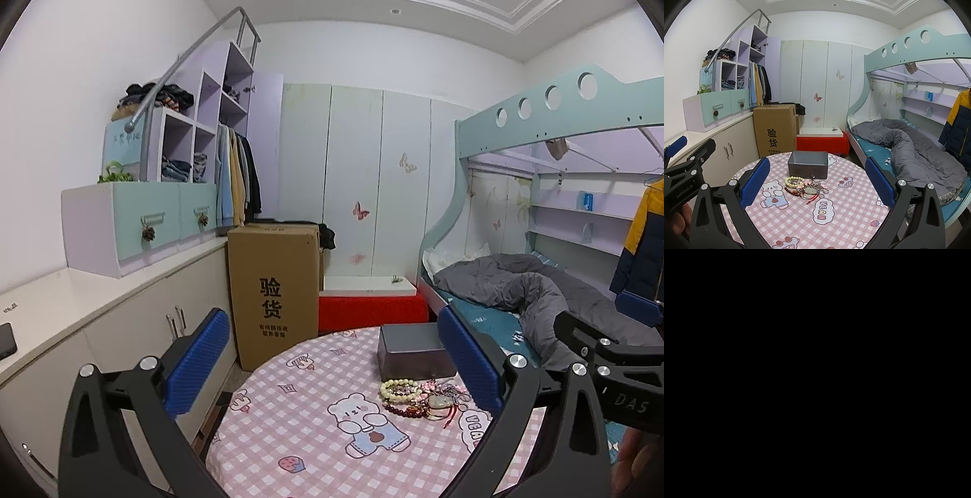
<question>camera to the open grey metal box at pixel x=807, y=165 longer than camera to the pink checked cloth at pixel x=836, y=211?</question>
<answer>Yep.</answer>
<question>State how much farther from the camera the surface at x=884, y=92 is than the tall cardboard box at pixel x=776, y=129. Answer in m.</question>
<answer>Approx. 0.57 m.</answer>
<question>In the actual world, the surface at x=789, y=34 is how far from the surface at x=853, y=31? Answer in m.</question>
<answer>Approx. 1.07 m.</answer>
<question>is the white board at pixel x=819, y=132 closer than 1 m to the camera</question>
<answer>Nope.</answer>
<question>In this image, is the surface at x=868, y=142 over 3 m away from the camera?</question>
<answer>Nope.</answer>
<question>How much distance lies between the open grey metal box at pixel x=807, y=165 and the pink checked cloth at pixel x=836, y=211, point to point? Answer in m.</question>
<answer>Approx. 0.18 m.</answer>
